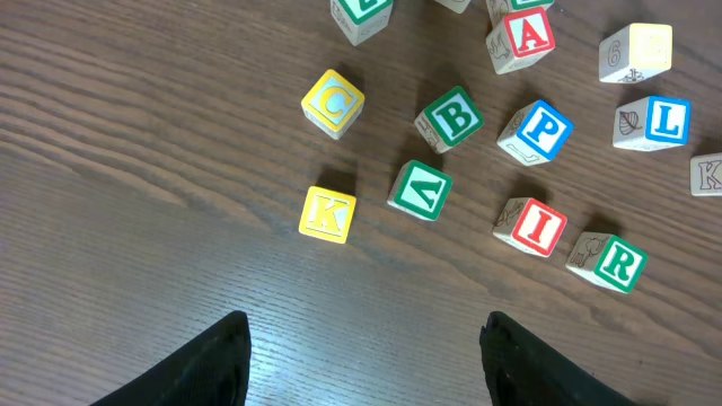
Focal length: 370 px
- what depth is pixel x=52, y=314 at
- 243 millimeters
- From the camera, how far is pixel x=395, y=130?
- 260 millimeters
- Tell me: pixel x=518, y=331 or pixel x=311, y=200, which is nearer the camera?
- pixel x=518, y=331
